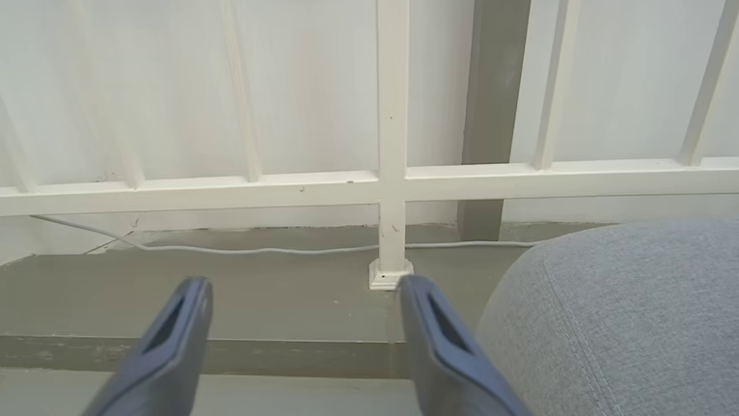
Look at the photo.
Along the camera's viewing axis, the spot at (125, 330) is 0.660 metres out.
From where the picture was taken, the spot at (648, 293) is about 0.321 metres away.
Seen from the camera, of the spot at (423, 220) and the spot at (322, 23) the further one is the spot at (423, 220).
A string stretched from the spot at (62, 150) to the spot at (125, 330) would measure 0.445 metres.
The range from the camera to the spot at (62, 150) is 0.872 metres.
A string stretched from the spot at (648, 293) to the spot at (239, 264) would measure 0.642 metres.
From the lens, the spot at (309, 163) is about 0.933 metres away.
